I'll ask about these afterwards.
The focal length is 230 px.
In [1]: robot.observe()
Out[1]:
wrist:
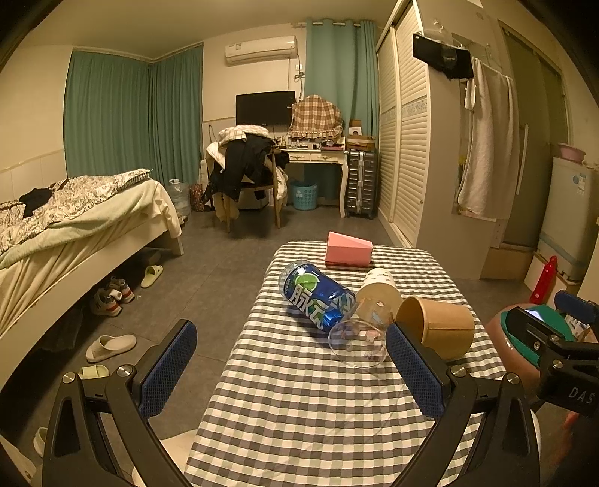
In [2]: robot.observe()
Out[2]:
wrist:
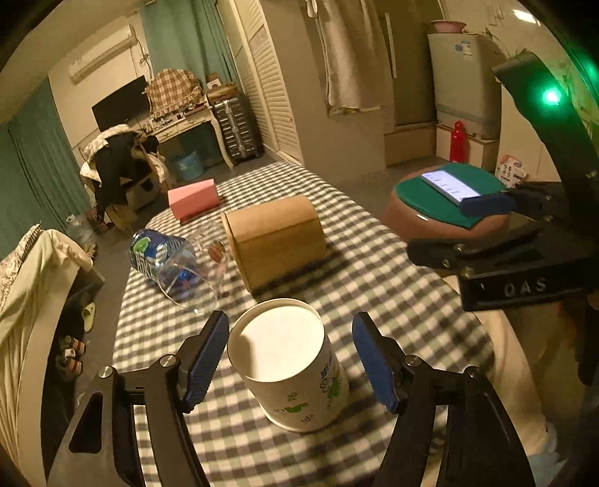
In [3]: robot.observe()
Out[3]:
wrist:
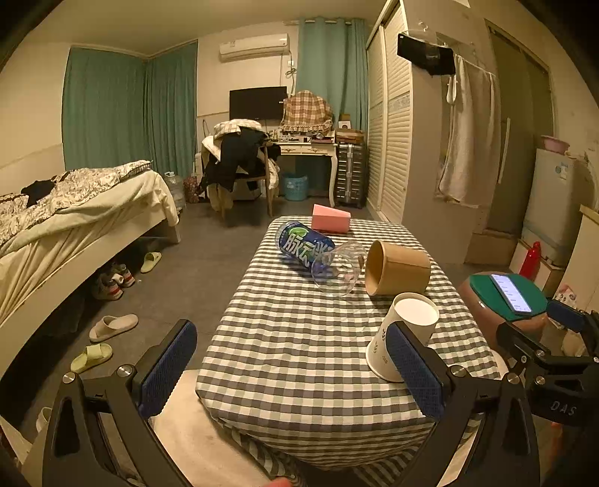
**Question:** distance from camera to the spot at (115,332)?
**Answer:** 80.2 cm

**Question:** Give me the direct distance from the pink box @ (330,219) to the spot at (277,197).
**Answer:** 228.4 cm

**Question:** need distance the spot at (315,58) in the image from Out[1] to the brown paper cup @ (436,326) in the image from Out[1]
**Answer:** 291.7 cm

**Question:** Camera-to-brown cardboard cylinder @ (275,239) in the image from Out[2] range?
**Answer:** 20.1 cm

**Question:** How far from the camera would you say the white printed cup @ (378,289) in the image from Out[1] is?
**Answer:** 29.3 cm

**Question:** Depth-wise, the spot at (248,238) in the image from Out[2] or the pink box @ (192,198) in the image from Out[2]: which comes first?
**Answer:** the spot at (248,238) in the image from Out[2]

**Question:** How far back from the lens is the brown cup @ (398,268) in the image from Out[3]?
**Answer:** 29.8 cm

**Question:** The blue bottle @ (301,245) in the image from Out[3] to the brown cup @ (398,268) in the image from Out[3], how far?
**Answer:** 16.3 cm

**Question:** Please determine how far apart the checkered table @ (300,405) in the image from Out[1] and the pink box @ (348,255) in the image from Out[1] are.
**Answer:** 31.2 cm

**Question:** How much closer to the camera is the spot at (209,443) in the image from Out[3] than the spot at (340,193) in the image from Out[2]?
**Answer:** 17.4 cm

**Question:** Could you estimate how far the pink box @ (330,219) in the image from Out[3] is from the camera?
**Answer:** 54.4 cm

